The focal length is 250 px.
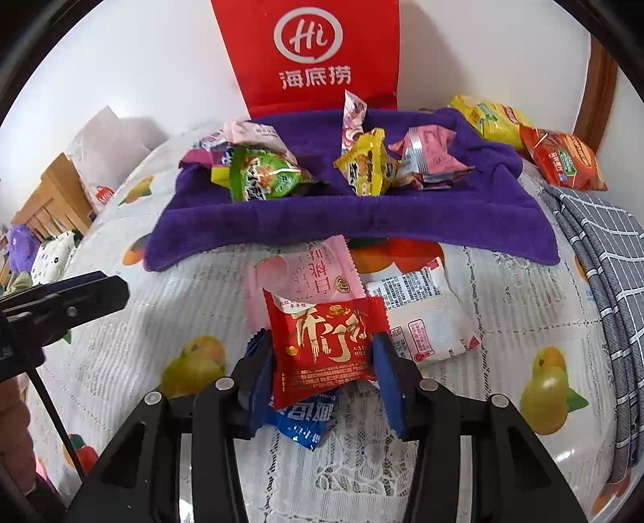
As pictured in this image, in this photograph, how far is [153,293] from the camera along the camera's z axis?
18.1 cm

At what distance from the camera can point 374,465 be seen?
0.100 meters

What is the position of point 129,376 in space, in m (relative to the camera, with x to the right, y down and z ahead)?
(-0.156, 0.081, 0.136)

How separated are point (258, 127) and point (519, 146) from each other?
38.3 centimetres

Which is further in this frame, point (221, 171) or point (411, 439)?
point (221, 171)

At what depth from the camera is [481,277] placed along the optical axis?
15.8 cm

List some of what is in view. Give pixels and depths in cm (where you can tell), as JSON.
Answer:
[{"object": "yellow bag", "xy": [491, 121], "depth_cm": 24.8}, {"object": "blue packet", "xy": [306, 423], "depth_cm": 10.9}, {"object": "red-orange bag", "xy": [564, 161]}, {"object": "red snack packet", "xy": [322, 350], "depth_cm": 11.0}, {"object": "grey grid-patterned cloth", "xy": [604, 250]}, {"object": "pink peach-print packet", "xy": [306, 274], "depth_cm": 15.2}]

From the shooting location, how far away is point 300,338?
0.111m

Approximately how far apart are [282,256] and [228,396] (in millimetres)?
106

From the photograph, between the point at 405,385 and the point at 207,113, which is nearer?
the point at 405,385

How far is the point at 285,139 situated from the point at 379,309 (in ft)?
0.883

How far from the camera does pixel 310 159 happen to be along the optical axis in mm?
260

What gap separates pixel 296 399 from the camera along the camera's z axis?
0.105m

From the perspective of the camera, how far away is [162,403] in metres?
0.061

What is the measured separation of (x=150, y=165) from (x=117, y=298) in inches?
16.16

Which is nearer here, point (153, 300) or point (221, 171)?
point (153, 300)

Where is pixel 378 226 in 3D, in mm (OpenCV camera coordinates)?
(37, -35, 175)

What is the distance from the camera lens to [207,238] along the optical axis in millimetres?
190
